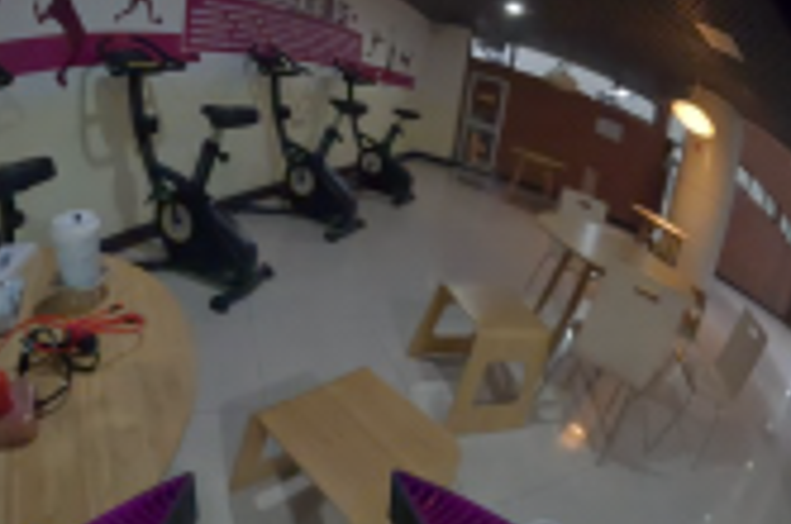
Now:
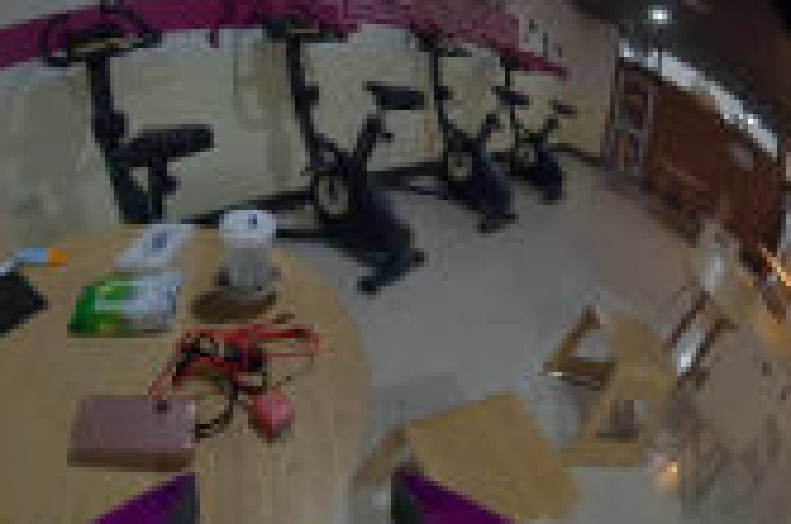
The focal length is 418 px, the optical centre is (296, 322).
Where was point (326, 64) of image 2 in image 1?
[168, 96]
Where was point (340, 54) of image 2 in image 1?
[181, 85]
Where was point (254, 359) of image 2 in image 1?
[86, 341]
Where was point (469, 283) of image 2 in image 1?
[320, 288]
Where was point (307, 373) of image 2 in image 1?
[137, 349]
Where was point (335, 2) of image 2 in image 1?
[178, 33]
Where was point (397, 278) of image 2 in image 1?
[247, 293]
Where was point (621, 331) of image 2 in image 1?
[481, 302]
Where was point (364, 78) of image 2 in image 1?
[201, 103]
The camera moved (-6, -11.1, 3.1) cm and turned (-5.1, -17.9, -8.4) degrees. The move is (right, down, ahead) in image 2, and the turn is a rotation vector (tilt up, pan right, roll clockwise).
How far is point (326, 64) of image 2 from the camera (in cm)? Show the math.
Same point in image 1: (168, 96)
Lens distortion: too large to triangulate
Estimated depth ≈ 239.7 cm
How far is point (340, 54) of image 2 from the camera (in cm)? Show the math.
Same point in image 1: (181, 85)
Lens distortion: too large to triangulate
Estimated depth ≈ 241.0 cm
